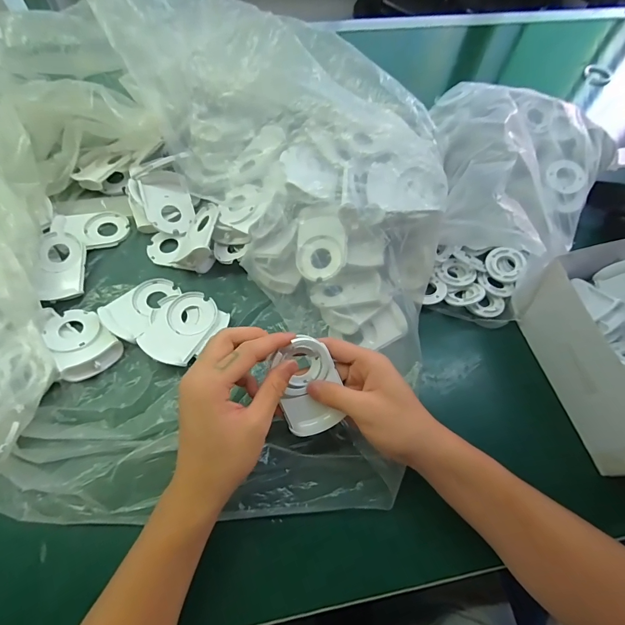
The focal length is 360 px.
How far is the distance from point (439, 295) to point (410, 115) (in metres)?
0.22

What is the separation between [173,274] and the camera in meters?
0.43

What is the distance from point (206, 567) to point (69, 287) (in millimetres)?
321

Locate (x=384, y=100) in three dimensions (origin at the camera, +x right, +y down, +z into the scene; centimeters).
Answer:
(8.7, -25.5, 42.8)

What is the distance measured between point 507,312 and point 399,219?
0.19 meters

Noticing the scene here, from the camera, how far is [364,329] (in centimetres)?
39.9

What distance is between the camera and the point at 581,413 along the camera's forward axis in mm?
344

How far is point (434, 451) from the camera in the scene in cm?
27.4

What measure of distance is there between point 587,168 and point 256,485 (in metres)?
0.51

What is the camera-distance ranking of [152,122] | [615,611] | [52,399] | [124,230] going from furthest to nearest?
[124,230]
[152,122]
[52,399]
[615,611]

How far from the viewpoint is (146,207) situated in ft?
1.42

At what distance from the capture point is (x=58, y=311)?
39.5 centimetres

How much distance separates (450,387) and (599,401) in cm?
12.7

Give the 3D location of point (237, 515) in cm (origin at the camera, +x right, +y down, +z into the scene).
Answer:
(-6.6, 17.7, 31.0)

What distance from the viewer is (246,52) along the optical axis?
0.43 m

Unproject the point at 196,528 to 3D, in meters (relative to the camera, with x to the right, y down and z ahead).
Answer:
(-0.079, 0.147, 0.242)

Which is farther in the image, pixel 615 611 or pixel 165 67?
pixel 165 67

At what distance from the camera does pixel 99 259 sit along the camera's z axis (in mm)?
437

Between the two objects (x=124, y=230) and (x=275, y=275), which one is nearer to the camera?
(x=275, y=275)

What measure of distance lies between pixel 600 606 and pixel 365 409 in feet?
0.71

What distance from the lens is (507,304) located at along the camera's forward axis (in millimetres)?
421

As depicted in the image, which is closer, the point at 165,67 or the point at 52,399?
the point at 52,399

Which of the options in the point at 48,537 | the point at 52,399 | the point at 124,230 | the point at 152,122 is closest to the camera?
the point at 48,537
